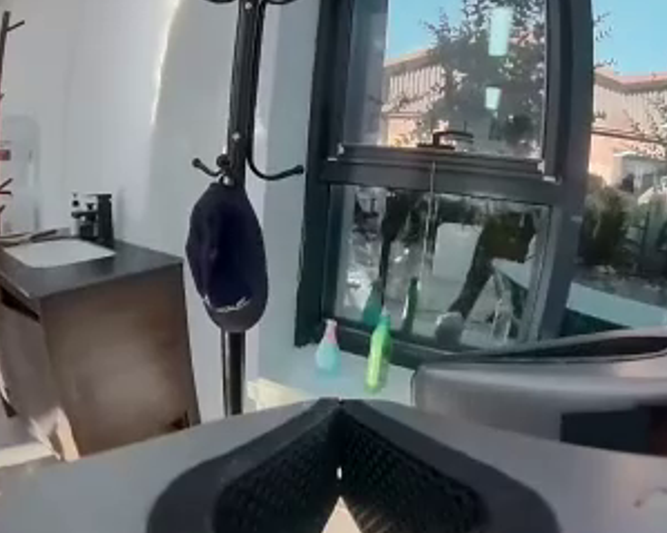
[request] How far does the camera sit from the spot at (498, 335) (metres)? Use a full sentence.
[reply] Along the camera's viewing axis, the spot at (498, 335) is 1.006 m out.
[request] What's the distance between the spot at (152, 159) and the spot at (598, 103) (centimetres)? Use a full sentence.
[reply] The estimated distance from the spot at (598, 103) to the spot at (152, 159) is 131.9 cm.
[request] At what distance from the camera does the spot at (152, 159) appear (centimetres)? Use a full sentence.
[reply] Along the camera's viewing axis, the spot at (152, 159) is 98.3 cm out.
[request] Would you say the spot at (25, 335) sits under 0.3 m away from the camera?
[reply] no
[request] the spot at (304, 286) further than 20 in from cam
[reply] yes
